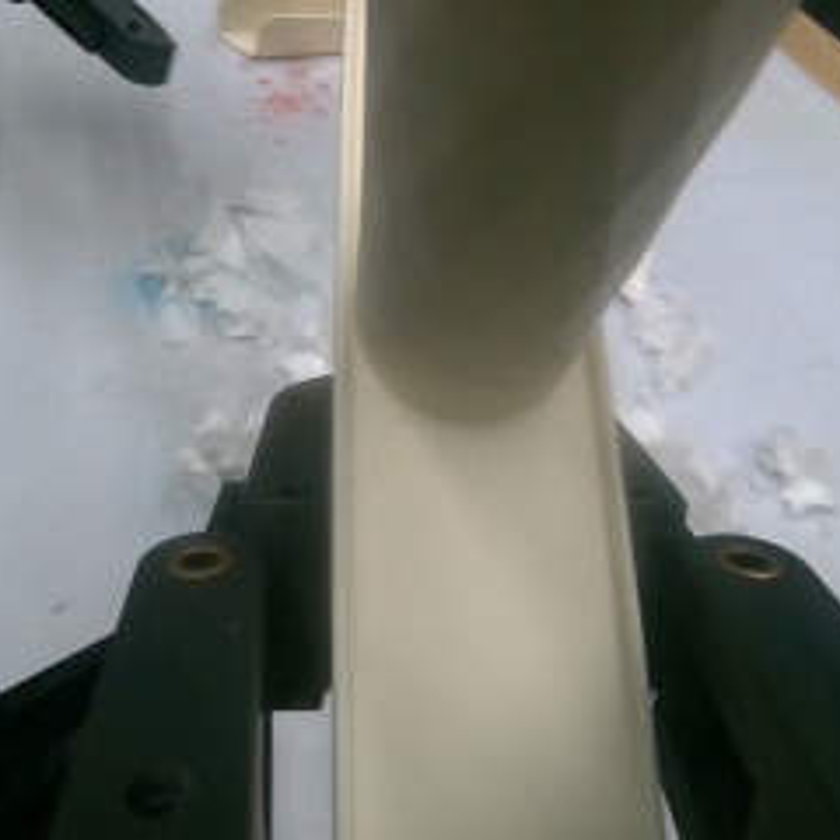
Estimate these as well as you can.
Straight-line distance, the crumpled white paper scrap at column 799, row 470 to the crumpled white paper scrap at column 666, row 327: 76 mm.
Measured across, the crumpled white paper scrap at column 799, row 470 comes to 33 mm.
